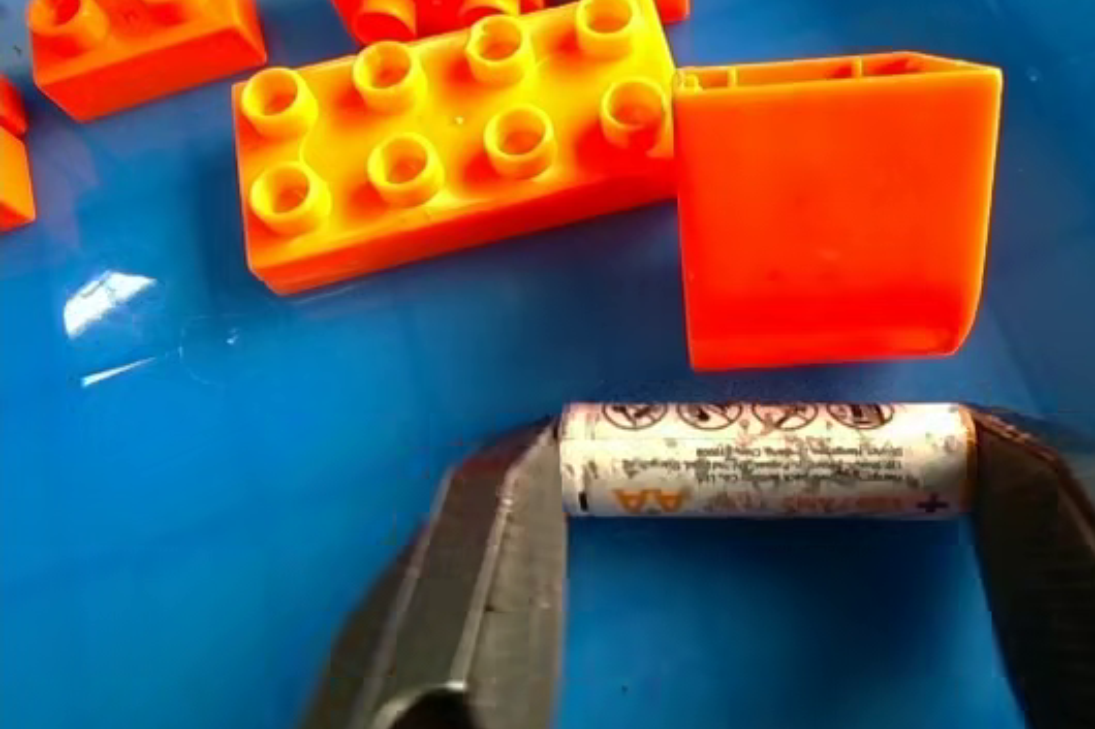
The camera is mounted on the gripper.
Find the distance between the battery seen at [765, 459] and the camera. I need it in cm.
9.1 centimetres
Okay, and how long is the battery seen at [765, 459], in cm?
4.6 centimetres
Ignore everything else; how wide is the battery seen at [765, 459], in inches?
0.5 inches
